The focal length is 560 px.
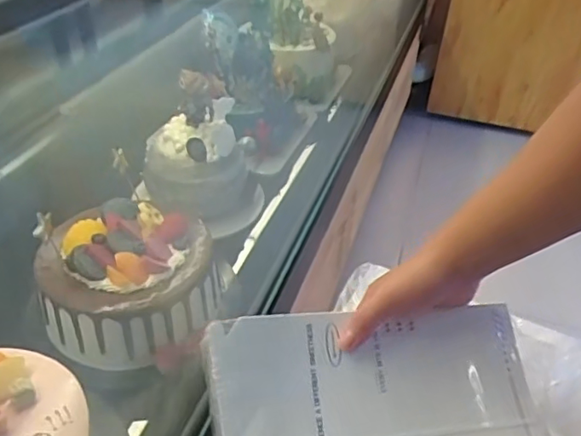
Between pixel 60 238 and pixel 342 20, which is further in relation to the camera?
pixel 342 20

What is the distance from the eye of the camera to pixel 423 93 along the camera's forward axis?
2122mm

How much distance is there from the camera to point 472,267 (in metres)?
0.45

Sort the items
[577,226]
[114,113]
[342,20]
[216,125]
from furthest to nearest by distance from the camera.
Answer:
[342,20], [114,113], [216,125], [577,226]

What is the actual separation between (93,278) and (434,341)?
33.4 cm

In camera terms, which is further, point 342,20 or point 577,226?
point 342,20

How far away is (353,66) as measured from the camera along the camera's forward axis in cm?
132.6

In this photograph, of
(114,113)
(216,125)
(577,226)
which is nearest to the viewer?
(577,226)

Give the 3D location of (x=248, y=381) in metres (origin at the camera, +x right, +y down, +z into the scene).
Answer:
(-0.033, 0.128, 0.440)

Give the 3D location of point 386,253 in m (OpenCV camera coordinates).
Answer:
(0.340, 0.125, 1.993)

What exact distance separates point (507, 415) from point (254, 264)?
2.962ft

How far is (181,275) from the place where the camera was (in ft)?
1.92

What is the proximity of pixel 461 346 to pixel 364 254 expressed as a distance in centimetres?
148.4

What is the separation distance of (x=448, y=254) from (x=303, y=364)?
0.477 ft

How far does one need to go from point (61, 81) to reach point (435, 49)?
1.52 meters

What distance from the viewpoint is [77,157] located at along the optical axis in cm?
103.6

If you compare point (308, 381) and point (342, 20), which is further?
point (342, 20)

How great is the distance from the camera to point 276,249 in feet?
4.36

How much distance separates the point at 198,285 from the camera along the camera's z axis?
58.4 centimetres

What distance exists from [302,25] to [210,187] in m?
0.57

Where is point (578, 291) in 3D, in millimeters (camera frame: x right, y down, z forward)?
(767, 196, 1493)

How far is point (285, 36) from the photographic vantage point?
1.12m

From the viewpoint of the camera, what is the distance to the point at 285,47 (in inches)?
42.73
